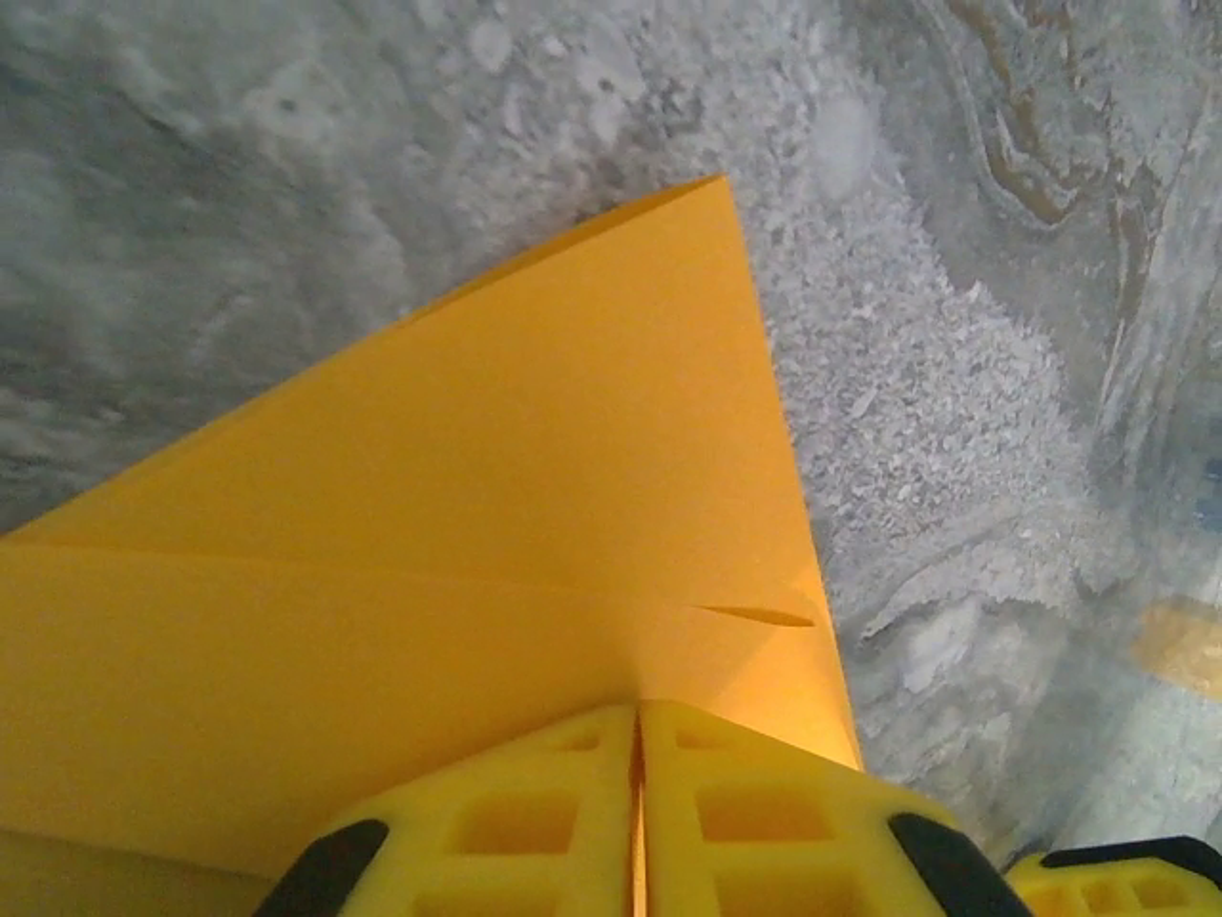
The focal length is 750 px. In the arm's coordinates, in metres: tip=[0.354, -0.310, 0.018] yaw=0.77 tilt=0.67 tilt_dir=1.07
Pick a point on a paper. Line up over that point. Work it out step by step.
Paper: at (520, 514)
Where the gripper would land: (627, 738)
Offset right in the picture ~ -0.015 m
Offset up in the picture ~ 0.034 m
Picture right, in the arm's axes = (cos(yaw), sin(yaw)) = (cos(0.77), sin(0.77)) = (0.718, 0.696)
Picture up, in the arm's axes = (-sin(yaw), cos(yaw)) = (-0.696, 0.718)
Move = offset right * picture right + offset up * picture up = -0.015 * (0.718, 0.696) + 0.034 * (-0.696, 0.718) = (-0.034, 0.014) m
Target = tip + move = (0.354, -0.310) + (-0.034, 0.014) = (0.320, -0.296) m
Distance to move = sqrt((-0.034)**2 + 0.014**2) = 0.037 m
Lined up to begin with (within 0.02 m)? 0.037 >= 0.02, so no
